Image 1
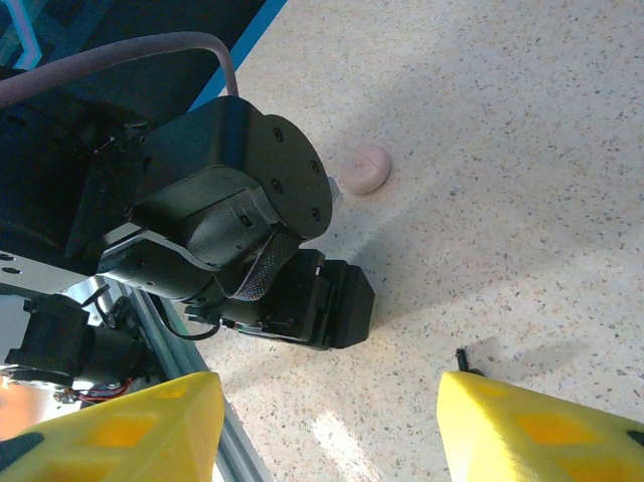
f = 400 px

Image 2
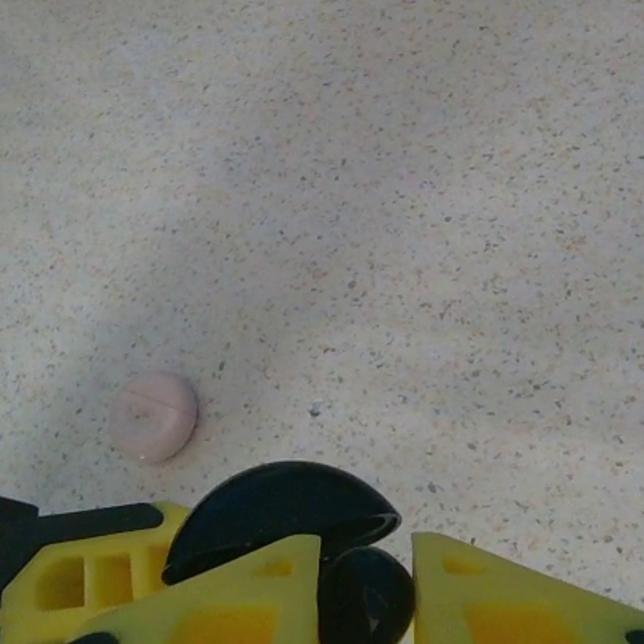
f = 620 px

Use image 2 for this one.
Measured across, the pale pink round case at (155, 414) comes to 0.047m.
